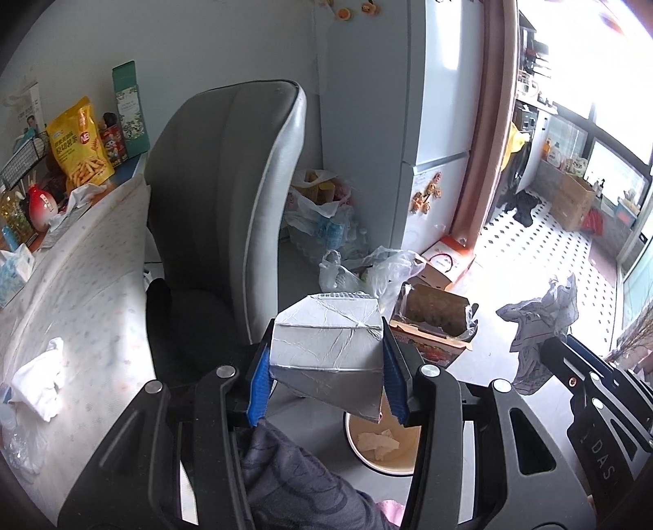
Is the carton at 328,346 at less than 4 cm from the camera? No
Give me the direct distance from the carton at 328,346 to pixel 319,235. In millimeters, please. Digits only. 938
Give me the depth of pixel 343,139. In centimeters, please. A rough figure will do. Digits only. 97
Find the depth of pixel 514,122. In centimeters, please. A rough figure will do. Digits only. 94
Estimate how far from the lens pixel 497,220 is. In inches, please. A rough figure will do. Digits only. 60
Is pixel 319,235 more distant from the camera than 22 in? Yes
